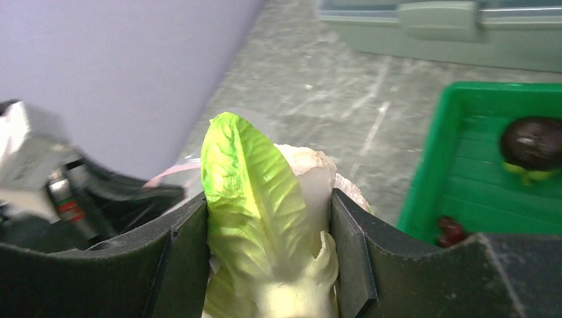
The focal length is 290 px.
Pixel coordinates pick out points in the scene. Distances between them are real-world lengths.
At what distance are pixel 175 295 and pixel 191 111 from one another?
0.774 meters

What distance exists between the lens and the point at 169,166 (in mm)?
802

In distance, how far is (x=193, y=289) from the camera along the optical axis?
0.100m

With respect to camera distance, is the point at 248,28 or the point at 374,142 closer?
the point at 374,142

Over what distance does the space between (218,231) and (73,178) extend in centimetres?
16.6

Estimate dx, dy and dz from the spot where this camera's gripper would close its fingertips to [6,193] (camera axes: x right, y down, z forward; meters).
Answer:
(-0.159, 0.002, 0.019)

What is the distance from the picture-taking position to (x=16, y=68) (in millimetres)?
539

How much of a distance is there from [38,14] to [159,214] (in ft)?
1.732

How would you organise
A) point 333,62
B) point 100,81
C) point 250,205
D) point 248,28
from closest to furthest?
point 250,205
point 333,62
point 100,81
point 248,28

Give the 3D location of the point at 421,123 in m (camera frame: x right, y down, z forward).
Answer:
(0.201, -0.050, 0.424)

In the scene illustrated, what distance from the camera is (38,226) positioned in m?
0.215

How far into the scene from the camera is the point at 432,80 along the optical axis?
1.444 feet

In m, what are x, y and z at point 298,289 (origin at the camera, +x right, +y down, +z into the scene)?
(0.005, 0.049, 0.108)

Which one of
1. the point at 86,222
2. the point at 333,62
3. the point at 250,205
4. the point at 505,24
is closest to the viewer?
the point at 250,205

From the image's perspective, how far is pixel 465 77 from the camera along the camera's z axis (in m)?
0.412

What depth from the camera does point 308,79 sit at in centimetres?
60.3

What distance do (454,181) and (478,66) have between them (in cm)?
17.5

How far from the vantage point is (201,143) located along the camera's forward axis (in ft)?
2.458

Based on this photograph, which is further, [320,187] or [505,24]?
[505,24]

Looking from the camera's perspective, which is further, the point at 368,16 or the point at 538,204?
the point at 368,16

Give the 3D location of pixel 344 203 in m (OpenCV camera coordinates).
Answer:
(0.023, 0.018, 0.116)

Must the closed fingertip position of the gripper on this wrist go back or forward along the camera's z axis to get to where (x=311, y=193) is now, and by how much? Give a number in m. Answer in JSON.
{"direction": "back", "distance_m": 0.022}

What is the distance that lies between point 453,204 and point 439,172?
0.139 ft

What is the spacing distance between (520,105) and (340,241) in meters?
0.345

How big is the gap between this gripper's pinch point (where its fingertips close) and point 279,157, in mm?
35

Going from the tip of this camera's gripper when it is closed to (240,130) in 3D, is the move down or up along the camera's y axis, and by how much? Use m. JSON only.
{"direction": "up", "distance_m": 0.030}

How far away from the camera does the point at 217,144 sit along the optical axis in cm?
12.1
